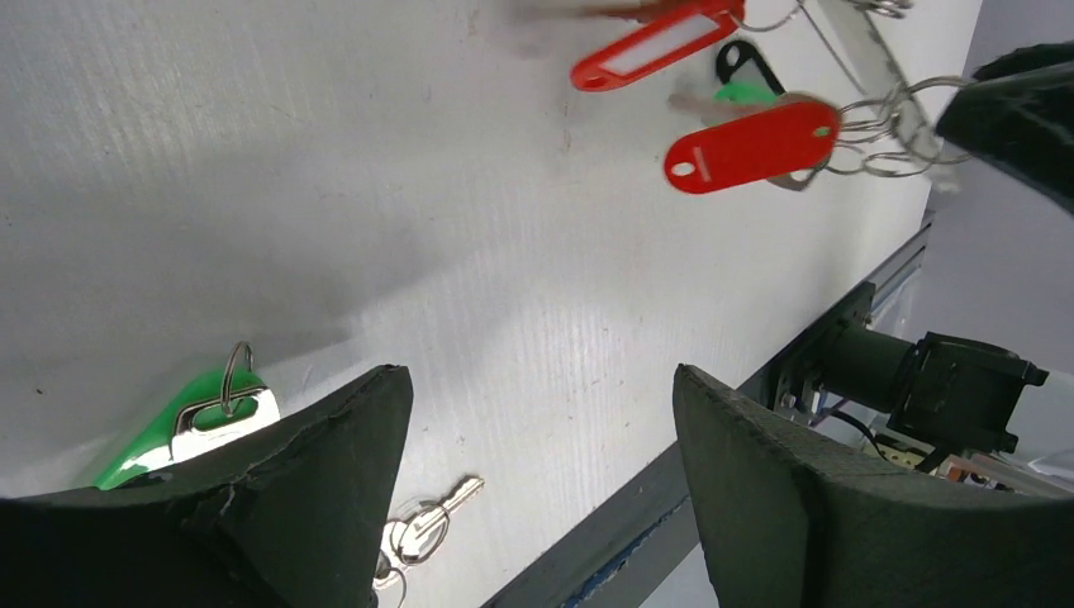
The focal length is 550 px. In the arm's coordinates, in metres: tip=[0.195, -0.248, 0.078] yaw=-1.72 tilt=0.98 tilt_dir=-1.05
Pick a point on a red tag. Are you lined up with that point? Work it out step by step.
Red tag: pixel (777, 142)
Where the gripper would land, going straight down: (430, 334)
Gap right in the picture ≈ 0.065 m
Gap up in the picture ≈ 0.059 m
Picture right, in the arm's axes = (cos(yaw), sin(yaw)) = (cos(-1.72), sin(-1.72)) = (-0.149, -0.989)
Picture up, in the arm's axes = (-sin(yaw), cos(yaw)) = (0.989, -0.149)
Move = gap right × picture right + gap up × picture up = 0.065 × (-0.149, -0.989) + 0.059 × (0.989, -0.149) = (0.049, -0.073) m
New position = tip + move = (0.195, -0.248) + (0.049, -0.073) = (0.244, -0.321) m
Distance to move = √(0.049² + (-0.073)²) = 0.088 m
Lined up (within 0.02 m)? 0.088 ≥ 0.02, so no
